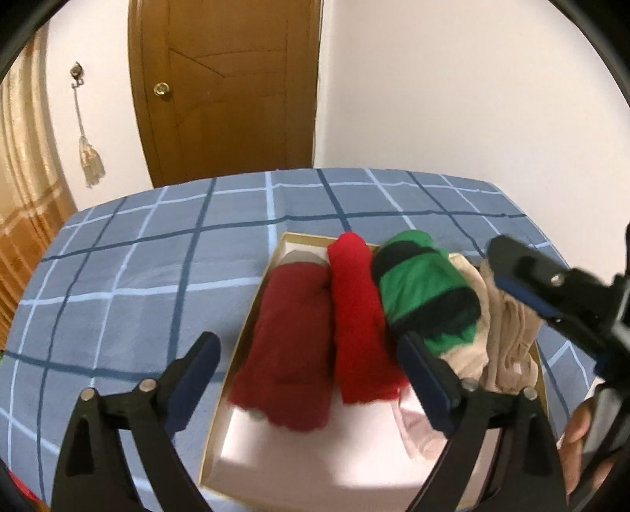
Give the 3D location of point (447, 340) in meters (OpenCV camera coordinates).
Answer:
(0.085, 0.043, 0.124)

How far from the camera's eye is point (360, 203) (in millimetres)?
378

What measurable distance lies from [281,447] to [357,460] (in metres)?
0.060

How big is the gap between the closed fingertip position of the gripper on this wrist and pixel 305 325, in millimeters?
41

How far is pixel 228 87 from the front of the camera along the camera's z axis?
0.821 metres

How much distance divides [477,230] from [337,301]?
1.132ft

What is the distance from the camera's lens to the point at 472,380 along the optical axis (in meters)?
0.066

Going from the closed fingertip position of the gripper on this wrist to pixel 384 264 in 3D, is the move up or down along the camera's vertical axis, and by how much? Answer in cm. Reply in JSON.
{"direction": "up", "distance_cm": 3.9}

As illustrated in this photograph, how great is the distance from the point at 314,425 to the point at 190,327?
0.492 ft

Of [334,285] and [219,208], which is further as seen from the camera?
[219,208]

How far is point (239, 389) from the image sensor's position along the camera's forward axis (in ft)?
0.463

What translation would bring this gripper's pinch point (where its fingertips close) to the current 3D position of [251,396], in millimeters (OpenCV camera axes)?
(-36, 47, 6)

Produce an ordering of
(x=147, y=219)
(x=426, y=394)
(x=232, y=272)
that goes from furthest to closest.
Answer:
(x=147, y=219), (x=232, y=272), (x=426, y=394)

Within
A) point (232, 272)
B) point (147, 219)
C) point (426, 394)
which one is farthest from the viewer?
point (147, 219)

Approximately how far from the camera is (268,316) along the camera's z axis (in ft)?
0.576

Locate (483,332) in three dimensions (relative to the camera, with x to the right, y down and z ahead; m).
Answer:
(0.149, 0.053, 0.158)

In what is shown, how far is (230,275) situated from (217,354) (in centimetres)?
16.7

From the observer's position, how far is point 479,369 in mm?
134

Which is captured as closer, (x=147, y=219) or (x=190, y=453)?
(x=190, y=453)

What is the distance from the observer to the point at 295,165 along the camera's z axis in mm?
1327

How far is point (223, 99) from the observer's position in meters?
0.851

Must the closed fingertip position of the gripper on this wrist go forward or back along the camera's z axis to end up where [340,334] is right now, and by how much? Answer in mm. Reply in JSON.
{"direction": "forward", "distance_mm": 32}

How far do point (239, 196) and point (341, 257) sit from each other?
0.248m

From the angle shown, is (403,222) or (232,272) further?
(403,222)

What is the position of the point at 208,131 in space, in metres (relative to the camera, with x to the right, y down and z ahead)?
(-0.468, -0.651, 0.932)

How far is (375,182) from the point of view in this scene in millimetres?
437

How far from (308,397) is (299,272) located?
103 millimetres
